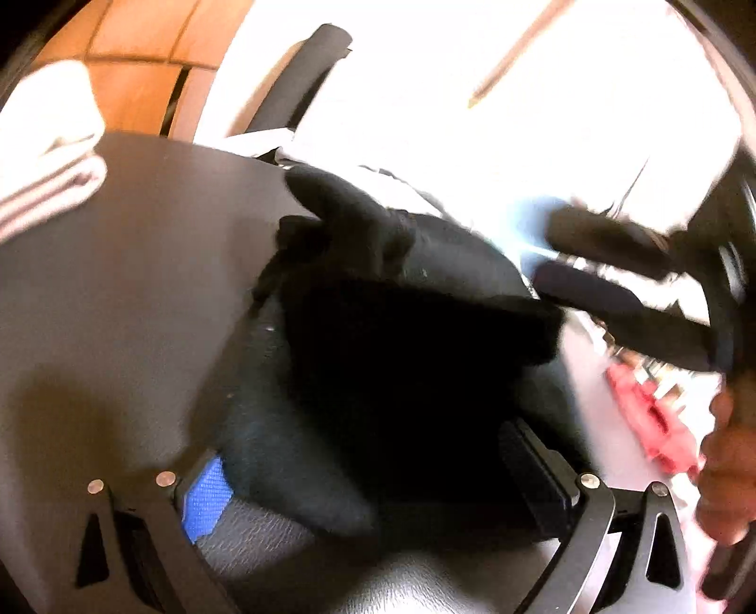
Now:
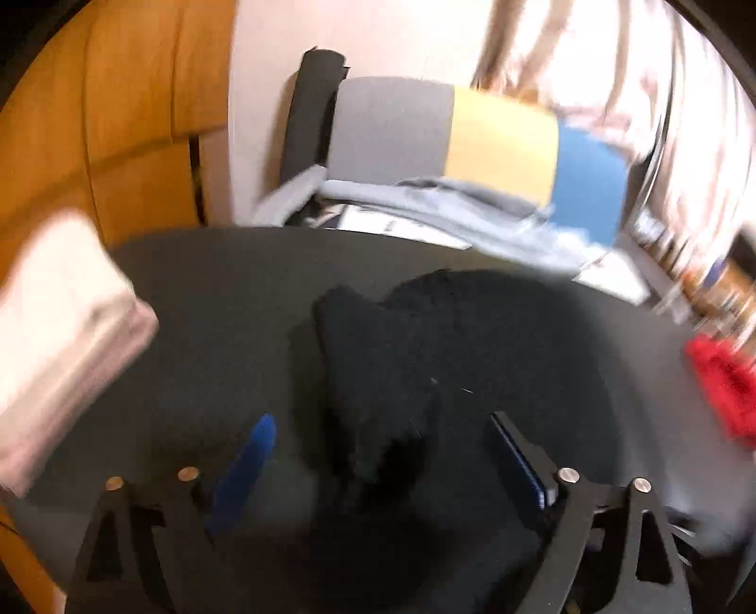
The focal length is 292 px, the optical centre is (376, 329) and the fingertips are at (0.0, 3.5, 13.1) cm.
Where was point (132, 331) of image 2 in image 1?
[74, 180]
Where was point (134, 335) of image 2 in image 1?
[75, 184]
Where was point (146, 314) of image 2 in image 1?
[96, 167]
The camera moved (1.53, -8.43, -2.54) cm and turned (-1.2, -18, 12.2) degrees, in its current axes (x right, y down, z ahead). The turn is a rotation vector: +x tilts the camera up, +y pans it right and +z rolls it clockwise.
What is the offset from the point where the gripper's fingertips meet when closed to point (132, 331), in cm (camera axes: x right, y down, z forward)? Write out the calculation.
Same point in image 1: (74, 180)
Lens distortion: too large to triangulate
Estimated depth ≈ 21.6 cm
Right of the camera ≈ -24.6 cm
Down from the camera ≈ 0.2 cm
From the fingertips = (right, down, depth) - fingertips = (-24.6, 0.2, 21.6) - (0.0, 3.5, 13.1) = (-24.6, -3.3, 8.5) cm
Would the fingertips close on that exact spot? no
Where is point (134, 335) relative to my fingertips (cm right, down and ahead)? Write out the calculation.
Same point in image 1: (75, 184)
Lens distortion: too large to triangulate
Estimated depth ≈ 22.4 cm
Right of the camera ≈ -25.0 cm
Down from the camera ≈ 0.6 cm
From the fingertips = (right, down, depth) - fingertips = (-25.0, 0.6, 22.4) - (0.0, 3.5, 13.1) = (-25.0, -2.9, 9.3) cm
Would the fingertips close on that exact spot? no
